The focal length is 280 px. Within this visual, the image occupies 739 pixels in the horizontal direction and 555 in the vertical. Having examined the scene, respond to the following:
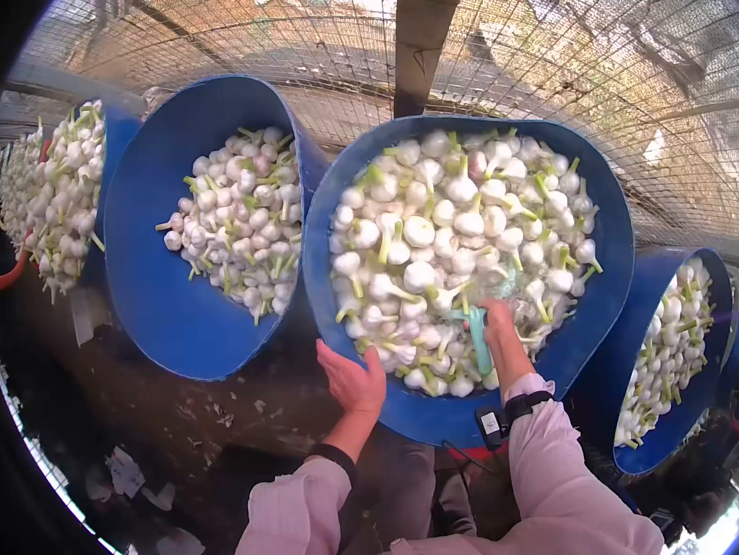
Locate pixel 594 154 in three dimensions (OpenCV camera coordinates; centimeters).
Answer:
(40.5, -22.3, 35.6)

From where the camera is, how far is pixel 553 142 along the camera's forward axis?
0.392m

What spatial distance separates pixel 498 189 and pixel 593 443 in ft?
2.238

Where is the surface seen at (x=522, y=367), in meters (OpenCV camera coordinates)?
(0.234, 0.143, 0.380)

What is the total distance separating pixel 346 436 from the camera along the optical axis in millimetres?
338

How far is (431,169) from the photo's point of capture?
0.449 meters

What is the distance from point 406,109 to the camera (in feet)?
1.351

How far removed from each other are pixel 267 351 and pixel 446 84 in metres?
0.973

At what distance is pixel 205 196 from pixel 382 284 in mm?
505

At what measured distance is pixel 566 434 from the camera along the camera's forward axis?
0.800 feet

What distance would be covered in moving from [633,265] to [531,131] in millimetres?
316

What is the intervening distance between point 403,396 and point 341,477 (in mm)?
292

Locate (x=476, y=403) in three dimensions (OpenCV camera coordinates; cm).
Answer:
(22.7, 27.7, 54.3)

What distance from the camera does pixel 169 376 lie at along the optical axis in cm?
105.3

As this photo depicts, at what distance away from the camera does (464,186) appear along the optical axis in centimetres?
44.0

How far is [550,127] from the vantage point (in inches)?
14.40

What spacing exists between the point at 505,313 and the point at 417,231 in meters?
0.210

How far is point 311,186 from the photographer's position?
420 millimetres
